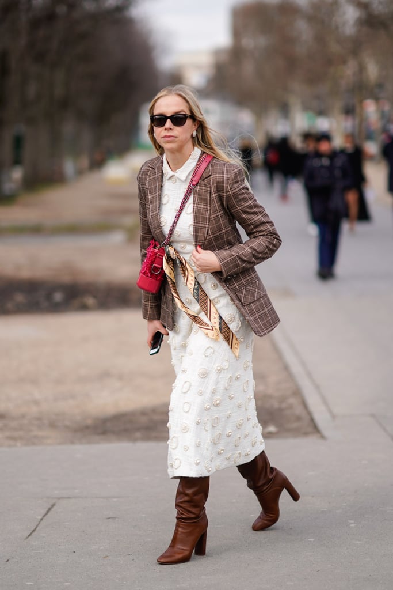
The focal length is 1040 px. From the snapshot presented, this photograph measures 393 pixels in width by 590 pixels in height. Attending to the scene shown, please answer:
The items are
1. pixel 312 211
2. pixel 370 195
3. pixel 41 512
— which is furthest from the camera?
pixel 370 195

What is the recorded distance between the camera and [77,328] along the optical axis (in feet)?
34.5

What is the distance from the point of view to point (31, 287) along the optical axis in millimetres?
13477

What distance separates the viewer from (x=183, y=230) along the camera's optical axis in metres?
4.06

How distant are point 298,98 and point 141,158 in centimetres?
2157

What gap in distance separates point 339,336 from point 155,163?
17.3 ft

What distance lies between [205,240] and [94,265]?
11831mm

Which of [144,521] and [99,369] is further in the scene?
[99,369]

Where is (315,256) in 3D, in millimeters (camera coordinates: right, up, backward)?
(1767, 568, -15398)

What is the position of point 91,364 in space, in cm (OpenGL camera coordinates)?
(-88, -59, -877)

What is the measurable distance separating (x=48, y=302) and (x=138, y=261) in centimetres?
406

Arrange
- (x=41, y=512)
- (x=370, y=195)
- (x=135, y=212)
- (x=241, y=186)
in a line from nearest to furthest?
(x=241, y=186)
(x=41, y=512)
(x=370, y=195)
(x=135, y=212)

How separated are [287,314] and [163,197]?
6.44 meters

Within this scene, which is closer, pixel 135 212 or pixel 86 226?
pixel 86 226

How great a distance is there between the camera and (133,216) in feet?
84.0

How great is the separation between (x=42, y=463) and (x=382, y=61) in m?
36.3

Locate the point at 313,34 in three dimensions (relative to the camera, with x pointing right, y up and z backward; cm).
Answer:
(566, 1252, -5003)

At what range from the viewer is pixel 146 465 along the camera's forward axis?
572 centimetres

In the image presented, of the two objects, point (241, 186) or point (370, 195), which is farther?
point (370, 195)

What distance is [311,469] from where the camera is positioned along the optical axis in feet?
18.1

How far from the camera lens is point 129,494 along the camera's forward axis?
5.20 m

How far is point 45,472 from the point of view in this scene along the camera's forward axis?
5648mm

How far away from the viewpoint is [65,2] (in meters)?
32.2
